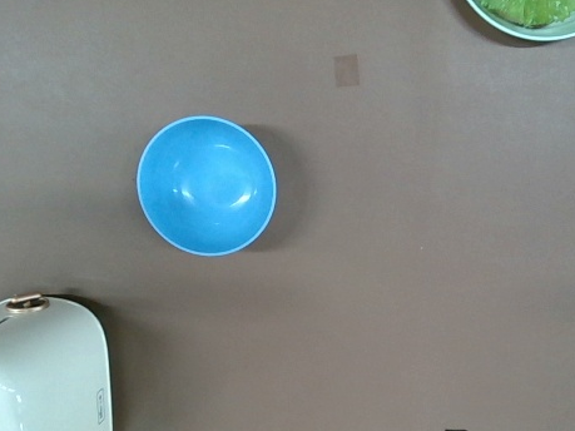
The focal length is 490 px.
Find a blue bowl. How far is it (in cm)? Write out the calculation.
Pixel: (206, 173)
Edge pixels: (137, 186), (274, 186)
Size in pixels = 274 − 137 = 137 px
Actual size ≈ 13.4 cm
Depth = focal length × actual size / size in pixels = 490 × 13.4 / 137 = 47.9 cm
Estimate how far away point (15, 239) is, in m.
0.547
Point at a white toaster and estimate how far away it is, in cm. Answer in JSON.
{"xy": [19, 395], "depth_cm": 42.2}
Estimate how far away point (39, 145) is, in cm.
52.2
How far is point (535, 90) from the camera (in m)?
0.497
